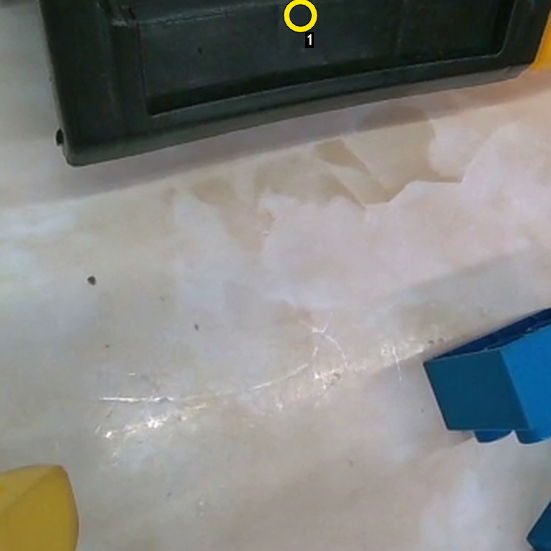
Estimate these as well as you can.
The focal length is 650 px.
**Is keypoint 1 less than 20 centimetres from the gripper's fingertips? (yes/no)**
yes

